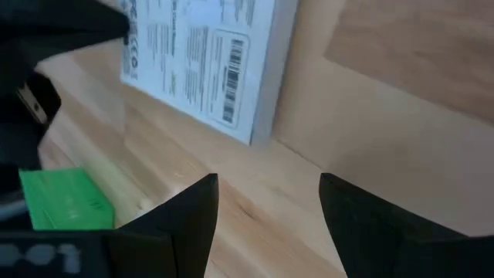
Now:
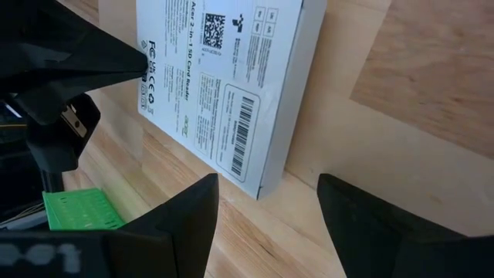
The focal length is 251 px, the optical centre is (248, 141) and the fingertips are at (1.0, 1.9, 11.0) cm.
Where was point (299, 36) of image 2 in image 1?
out of view
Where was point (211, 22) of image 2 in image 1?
out of view
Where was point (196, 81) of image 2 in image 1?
[182, 33]
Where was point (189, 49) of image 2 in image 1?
[173, 1]
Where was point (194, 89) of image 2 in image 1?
[180, 43]
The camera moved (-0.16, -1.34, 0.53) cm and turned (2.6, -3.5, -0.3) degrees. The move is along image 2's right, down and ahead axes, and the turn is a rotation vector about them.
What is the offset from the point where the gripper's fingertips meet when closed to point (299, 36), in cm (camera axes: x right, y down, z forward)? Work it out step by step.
Same point in image 1: out of view, so can't triangulate
Depth by eye ≈ 9.3 cm
Right of the camera = (x − centre x) × depth / focal length = (299 − 248) × 9.3 / 251 = 1.9 cm
Down from the camera = (y − centre y) × depth / focal length = (36 − 141) × 9.3 / 251 = -3.9 cm
Offset = (right, down, depth) − fingertips = (1.9, -3.9, 9.3) − (1.0, 1.9, 11.0) = (0.9, -5.8, -1.7) cm
Between the fingers? no
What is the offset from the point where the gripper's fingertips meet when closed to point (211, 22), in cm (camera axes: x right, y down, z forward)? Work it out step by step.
Same point in image 1: out of view, so can't triangulate
Depth by eye ≈ 11.8 cm
Right of the camera = (x − centre x) × depth / focal length = (211 − 248) × 11.8 / 251 = -1.7 cm
Down from the camera = (y − centre y) × depth / focal length = (22 − 141) × 11.8 / 251 = -5.6 cm
Offset = (right, down, depth) − fingertips = (-1.7, -5.6, 11.8) − (1.0, 1.9, 11.0) = (-2.7, -7.5, 0.8) cm
Between the fingers? no
